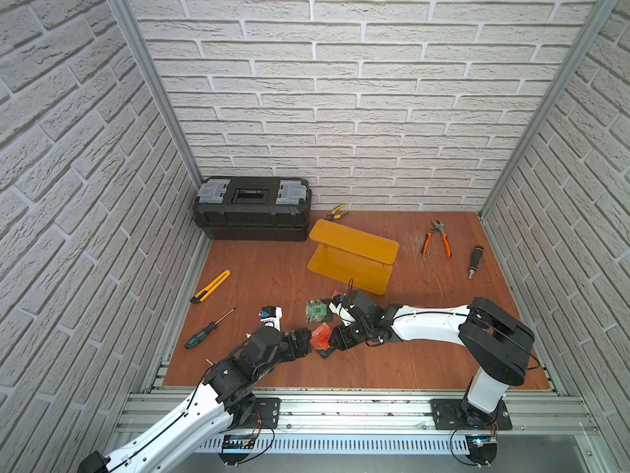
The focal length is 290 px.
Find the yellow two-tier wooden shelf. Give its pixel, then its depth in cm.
(345, 254), 94.2 cm
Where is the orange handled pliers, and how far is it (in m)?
(438, 226), 1.167 m
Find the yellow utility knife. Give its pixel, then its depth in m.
(200, 296), 0.961 m
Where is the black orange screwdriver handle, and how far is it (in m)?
(477, 254), 1.078 m
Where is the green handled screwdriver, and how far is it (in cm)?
(196, 339), 85.8 cm
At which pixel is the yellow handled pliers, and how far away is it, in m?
(332, 216), 1.211 m
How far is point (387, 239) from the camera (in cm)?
95.0
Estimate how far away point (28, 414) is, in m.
0.52
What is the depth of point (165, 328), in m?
0.94
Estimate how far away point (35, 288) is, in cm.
52.2
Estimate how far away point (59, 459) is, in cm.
58.0
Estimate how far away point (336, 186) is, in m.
1.18
